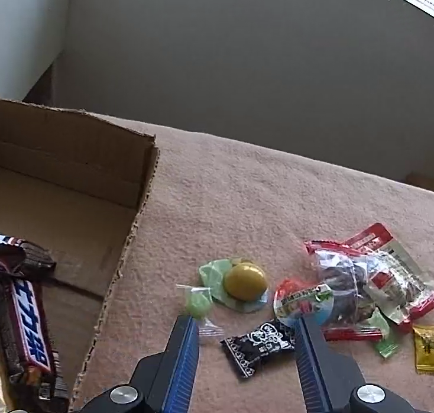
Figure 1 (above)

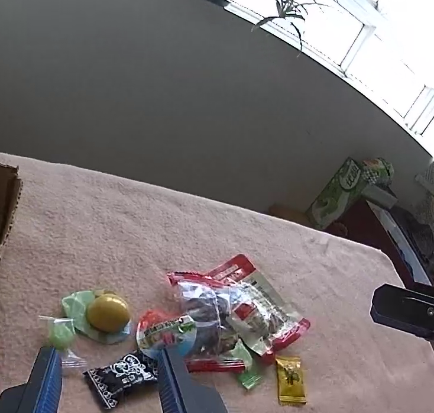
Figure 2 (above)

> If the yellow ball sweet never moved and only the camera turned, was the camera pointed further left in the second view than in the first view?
no
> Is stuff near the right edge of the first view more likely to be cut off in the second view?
no
